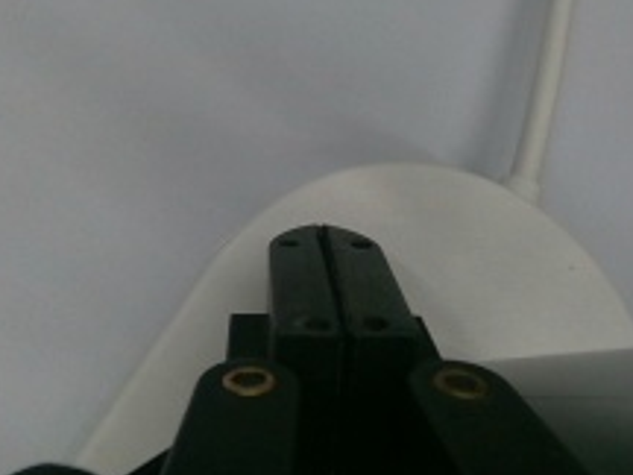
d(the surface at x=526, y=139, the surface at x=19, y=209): 13 centimetres.
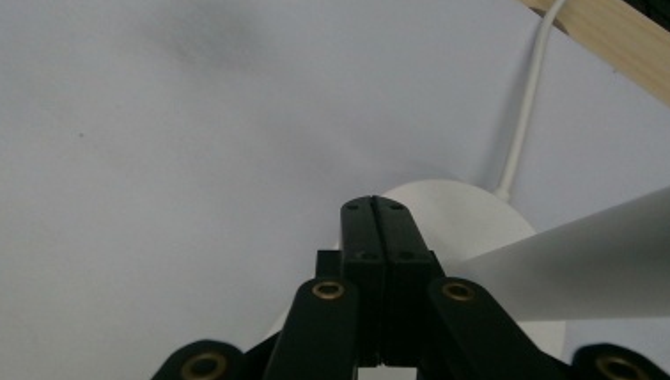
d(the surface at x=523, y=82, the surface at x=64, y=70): 26 centimetres.
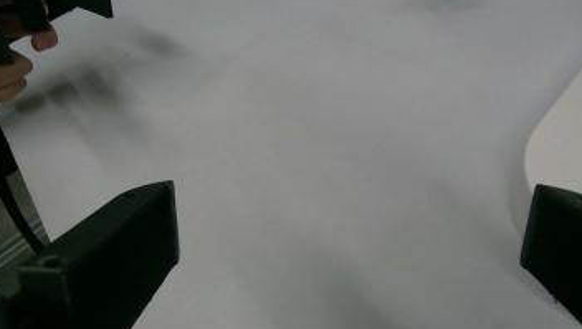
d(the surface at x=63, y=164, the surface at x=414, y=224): 28 centimetres.
